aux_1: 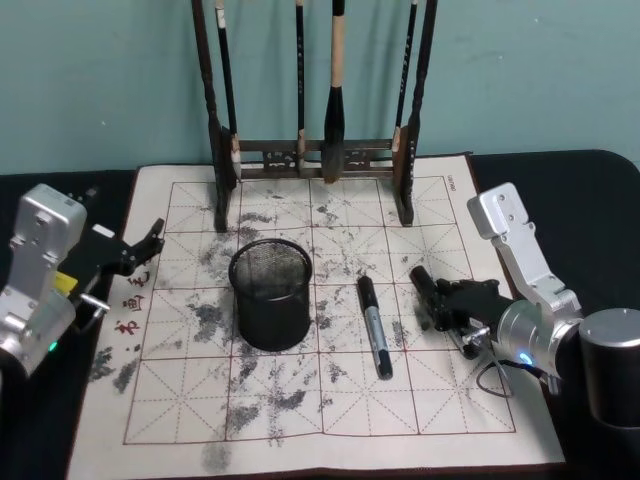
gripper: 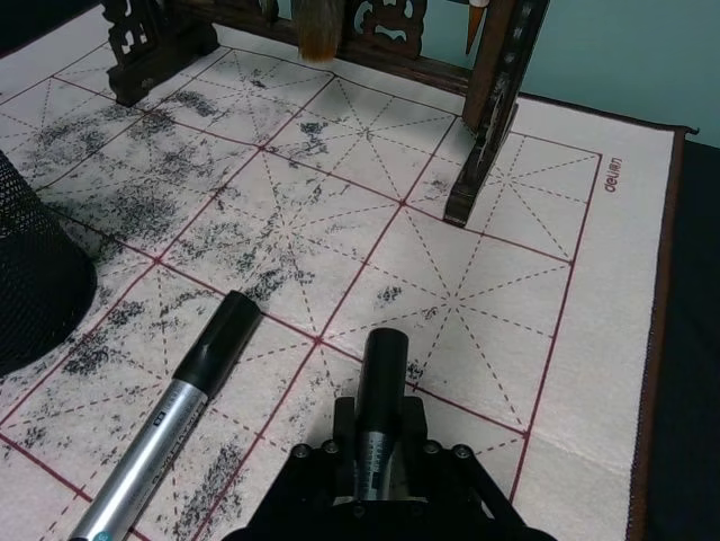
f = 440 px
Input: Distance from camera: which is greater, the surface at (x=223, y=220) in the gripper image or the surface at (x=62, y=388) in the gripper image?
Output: The surface at (x=223, y=220) in the gripper image
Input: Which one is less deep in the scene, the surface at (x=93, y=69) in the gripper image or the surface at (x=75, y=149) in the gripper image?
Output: The surface at (x=75, y=149) in the gripper image
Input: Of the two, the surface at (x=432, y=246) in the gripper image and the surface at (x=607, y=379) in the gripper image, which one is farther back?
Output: The surface at (x=432, y=246) in the gripper image
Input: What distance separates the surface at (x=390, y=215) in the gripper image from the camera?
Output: 256 millimeters
